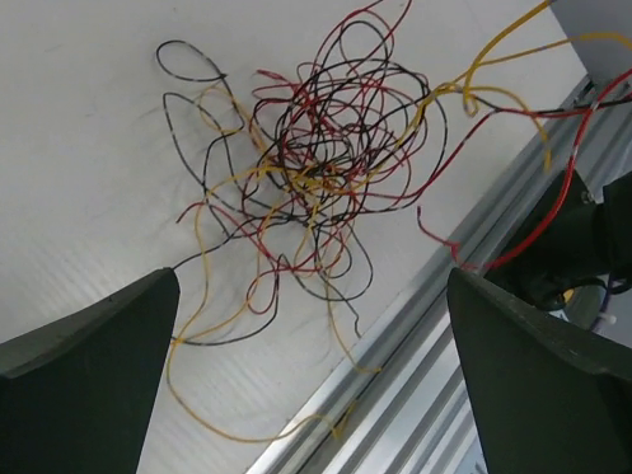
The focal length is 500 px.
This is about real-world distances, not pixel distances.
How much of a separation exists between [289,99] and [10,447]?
12.55 inches

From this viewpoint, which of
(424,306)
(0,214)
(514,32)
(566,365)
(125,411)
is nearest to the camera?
(566,365)

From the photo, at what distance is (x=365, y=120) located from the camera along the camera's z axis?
0.40 m

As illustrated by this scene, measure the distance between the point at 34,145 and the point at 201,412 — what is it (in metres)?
0.18

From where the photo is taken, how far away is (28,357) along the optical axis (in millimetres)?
82

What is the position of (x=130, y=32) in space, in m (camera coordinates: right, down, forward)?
(-0.120, -0.131, 0.310)

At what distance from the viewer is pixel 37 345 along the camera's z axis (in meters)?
0.09

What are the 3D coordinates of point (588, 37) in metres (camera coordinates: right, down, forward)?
(0.347, -0.255, 0.626)

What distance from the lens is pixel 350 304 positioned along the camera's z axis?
363 mm

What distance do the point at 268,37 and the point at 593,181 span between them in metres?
0.39

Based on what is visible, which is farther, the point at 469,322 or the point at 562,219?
the point at 562,219

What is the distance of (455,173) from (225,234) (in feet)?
0.74

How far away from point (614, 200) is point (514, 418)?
0.35 meters

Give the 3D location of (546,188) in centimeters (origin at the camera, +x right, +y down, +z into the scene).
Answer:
(22.7, -4.8, 49.4)

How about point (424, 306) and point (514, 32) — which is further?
point (514, 32)

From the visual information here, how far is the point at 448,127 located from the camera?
0.44 m

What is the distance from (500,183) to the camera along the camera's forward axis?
0.47 m

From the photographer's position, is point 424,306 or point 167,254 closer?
point 167,254

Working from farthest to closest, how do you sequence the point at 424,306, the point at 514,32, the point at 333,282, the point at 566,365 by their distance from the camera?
the point at 514,32, the point at 424,306, the point at 333,282, the point at 566,365

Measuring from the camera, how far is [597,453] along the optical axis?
7.1 centimetres

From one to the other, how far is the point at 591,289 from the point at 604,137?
0.18 metres

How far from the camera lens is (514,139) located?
0.49 meters

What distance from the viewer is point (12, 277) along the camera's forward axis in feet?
0.84
